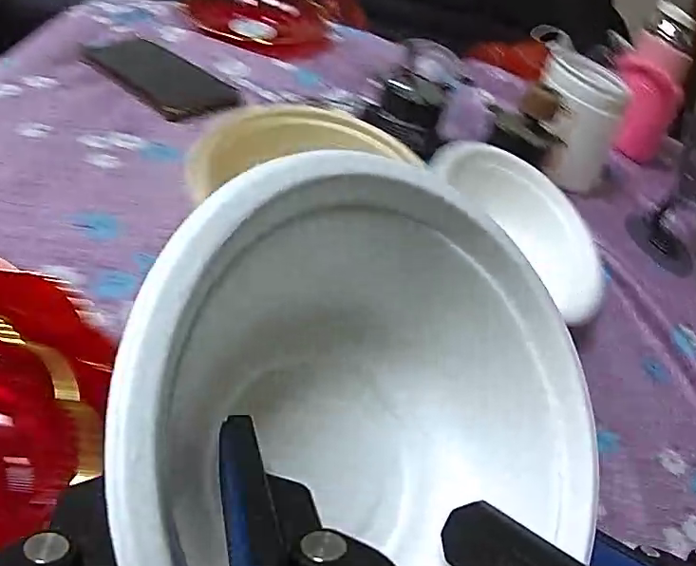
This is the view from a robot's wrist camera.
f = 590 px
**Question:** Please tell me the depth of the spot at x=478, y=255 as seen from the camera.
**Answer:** Approximately 0.154 m

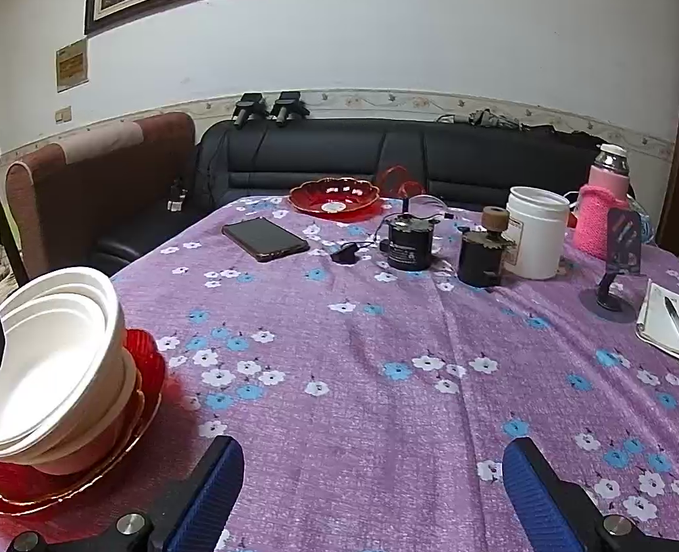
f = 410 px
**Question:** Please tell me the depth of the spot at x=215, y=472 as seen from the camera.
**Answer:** Approximately 0.091 m

